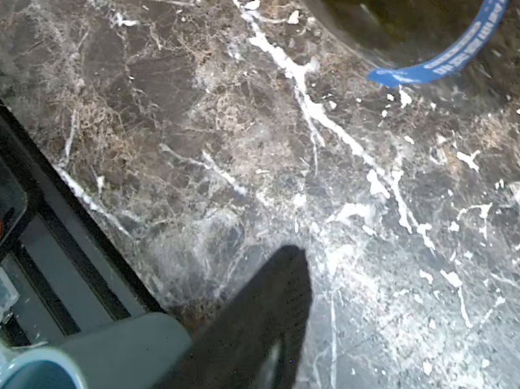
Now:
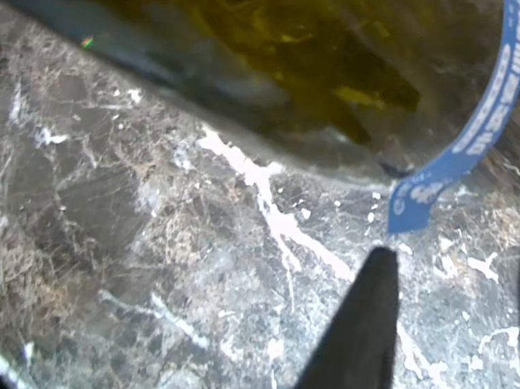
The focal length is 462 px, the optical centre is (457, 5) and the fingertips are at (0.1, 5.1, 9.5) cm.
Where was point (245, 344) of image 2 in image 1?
[276, 195]
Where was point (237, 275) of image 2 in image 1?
[273, 144]
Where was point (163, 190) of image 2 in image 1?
[217, 73]
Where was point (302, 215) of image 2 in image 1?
[329, 105]
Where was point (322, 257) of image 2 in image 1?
[342, 138]
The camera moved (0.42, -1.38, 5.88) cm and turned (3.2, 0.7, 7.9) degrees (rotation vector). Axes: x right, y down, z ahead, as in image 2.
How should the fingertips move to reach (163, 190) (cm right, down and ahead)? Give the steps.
Match in image 1: (217, 73)
Lens distortion: small
With the camera's turn undone = (217, 73) rotated by (-3.2, -0.7, -7.9) degrees = (221, 134)
Parallax in x = 221 − 163 = 58 px
Pixels from centre = 221 − 457 = -236 px
Depth = (focal length × move right − pixels from centre × move ahead) ÷ parallax = (462 × 0.42 − (-236) × 5.88) ÷ 58 = (194.04 − (-1387.68)) ÷ 58 = 1581.72 ÷ 58 = 27.3 cm
Right of the camera ≈ -17.5 cm
Down from the camera ≈ 10.2 cm
From the fingertips = (right, down, depth) − fingertips = (-17.5, 10.2, 27.3) − (0.1, 5.1, 9.5) = (-17.6, 5.1, 17.8) cm
Between the fingers? no
